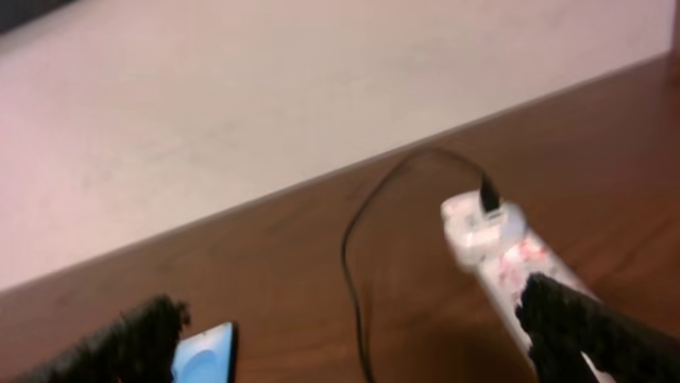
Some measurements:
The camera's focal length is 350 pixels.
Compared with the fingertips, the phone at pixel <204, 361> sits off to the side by 5.7 inches left.
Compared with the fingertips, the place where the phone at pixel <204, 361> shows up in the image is lower.
